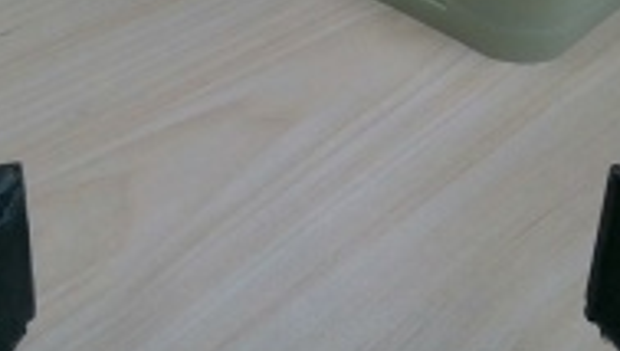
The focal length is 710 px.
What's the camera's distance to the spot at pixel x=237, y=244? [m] 0.197 metres, roughly.
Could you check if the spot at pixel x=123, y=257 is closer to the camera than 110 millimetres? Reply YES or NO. NO
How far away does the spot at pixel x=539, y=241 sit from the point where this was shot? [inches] Close to 8.0 inches.
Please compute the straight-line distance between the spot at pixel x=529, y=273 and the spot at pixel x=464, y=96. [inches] Estimated: 2.8 inches.
